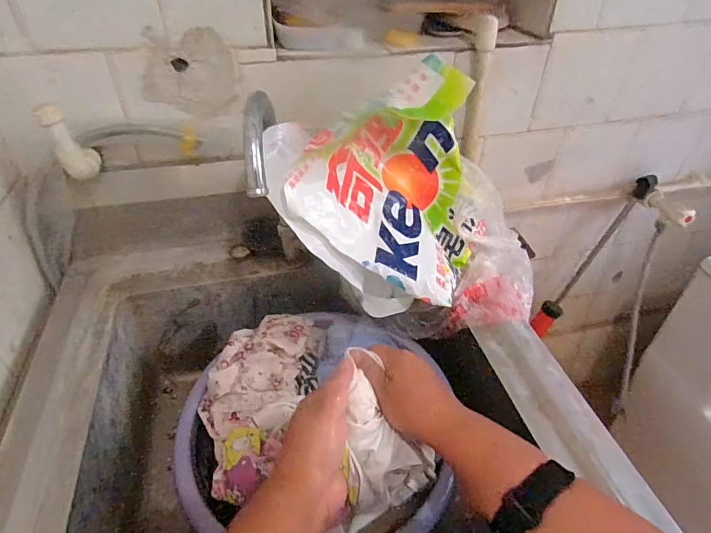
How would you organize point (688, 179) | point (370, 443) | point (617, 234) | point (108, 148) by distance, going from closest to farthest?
point (370, 443) → point (108, 148) → point (688, 179) → point (617, 234)

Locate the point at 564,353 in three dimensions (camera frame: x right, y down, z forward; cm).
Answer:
(56.6, 23.7, 117.2)

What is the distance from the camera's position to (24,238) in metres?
0.560

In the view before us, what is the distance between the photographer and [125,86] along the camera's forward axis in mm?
535

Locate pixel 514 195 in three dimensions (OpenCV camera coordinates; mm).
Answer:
(289, -128, 786)

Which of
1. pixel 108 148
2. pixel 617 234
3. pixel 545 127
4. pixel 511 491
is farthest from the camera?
pixel 617 234

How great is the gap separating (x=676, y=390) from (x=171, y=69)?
107.4cm

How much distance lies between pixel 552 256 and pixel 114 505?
860mm

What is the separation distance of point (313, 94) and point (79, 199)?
1.132 feet

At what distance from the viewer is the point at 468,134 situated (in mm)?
676

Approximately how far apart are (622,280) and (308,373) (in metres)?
0.826

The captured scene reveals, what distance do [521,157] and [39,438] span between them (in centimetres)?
76.1

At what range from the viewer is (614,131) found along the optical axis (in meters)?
0.751

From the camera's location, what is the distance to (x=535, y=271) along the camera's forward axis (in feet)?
3.095

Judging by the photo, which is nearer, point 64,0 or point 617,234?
point 64,0

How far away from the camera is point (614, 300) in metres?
1.056

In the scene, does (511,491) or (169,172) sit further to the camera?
(169,172)

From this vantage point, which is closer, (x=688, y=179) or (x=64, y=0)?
(x=64, y=0)

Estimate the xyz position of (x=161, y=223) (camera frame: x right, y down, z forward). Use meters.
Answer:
(-0.286, -0.063, 0.639)

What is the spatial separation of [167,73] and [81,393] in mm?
389

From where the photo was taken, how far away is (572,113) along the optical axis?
2.328ft

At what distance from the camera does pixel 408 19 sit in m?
0.599

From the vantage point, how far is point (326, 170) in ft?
1.719
